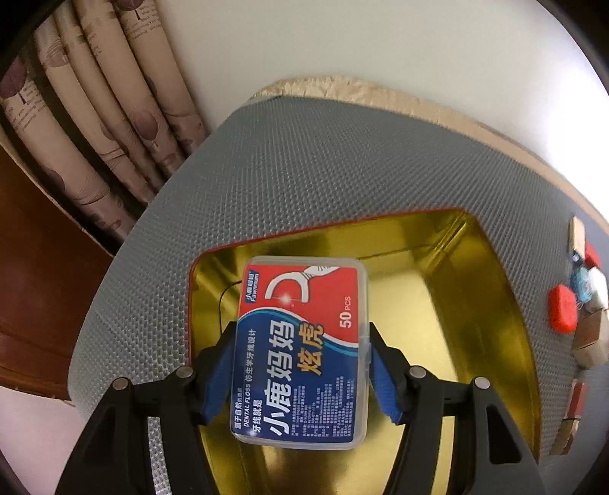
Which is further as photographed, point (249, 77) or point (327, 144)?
point (249, 77)

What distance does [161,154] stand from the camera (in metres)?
0.452

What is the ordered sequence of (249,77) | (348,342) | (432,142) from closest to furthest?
(348,342), (432,142), (249,77)

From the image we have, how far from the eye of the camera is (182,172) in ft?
0.775

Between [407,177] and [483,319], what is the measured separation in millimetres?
148

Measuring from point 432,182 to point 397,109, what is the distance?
0.507 feet

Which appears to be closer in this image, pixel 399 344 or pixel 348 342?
pixel 348 342

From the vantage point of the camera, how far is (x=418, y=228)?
0.130 m

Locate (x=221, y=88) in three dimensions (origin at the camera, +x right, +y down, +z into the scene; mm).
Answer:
(-183, -398, 410)

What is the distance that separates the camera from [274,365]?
0.294ft

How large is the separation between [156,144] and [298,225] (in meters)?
0.477

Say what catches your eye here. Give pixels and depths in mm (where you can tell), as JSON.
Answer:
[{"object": "clear dental floss box", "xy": [302, 354]}, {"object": "red toffee tin", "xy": [449, 266], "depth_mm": 139}]

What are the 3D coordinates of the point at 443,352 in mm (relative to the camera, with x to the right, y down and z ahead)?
(96, 61, 129)

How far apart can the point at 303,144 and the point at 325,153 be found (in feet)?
0.098

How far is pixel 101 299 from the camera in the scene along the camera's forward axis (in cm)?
16.9

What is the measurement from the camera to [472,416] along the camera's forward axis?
0.047 meters

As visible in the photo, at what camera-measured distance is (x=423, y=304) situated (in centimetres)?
14.5

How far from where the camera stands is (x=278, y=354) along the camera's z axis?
0.300 feet
